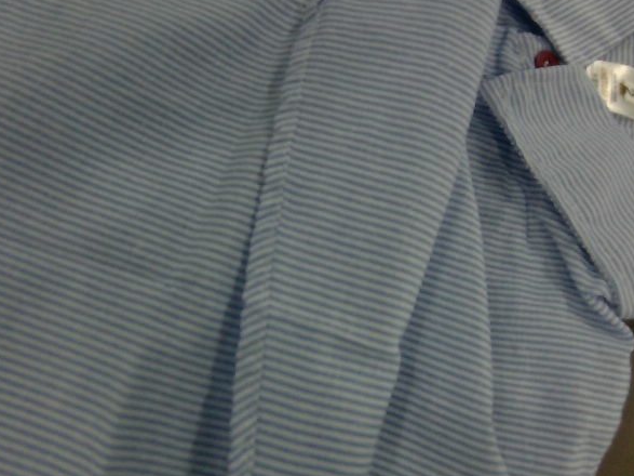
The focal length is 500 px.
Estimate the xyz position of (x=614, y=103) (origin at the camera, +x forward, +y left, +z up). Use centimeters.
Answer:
(20.4, -12.2, 5.5)

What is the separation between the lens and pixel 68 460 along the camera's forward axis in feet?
0.399

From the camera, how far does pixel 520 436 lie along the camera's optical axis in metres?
0.160

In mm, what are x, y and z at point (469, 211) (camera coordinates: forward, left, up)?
(160, -49, 9)

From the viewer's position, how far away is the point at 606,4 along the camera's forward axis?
0.214 m

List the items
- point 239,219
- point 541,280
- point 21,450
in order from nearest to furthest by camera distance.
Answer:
point 21,450 → point 239,219 → point 541,280

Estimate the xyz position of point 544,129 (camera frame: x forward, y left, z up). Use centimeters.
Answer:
(18.5, -8.5, 4.0)

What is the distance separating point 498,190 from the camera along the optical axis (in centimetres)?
18.1

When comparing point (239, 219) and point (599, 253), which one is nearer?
point (239, 219)

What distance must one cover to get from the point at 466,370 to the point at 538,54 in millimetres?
131

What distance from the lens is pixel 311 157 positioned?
15.5 cm

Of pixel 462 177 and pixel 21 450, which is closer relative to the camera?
pixel 21 450

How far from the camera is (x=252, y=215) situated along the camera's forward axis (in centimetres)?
14.8

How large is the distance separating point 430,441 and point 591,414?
0.197 ft

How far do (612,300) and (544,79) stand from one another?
0.278ft

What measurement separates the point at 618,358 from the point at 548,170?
0.228 ft

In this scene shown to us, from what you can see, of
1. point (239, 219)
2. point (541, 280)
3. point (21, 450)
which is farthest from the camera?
point (541, 280)

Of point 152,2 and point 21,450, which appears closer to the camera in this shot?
point 21,450

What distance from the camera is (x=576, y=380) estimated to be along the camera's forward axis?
16.6cm

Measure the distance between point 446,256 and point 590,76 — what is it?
11.5cm

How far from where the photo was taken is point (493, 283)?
6.66 inches

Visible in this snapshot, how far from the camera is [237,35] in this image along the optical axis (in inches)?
6.51

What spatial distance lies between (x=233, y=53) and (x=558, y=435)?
163 mm
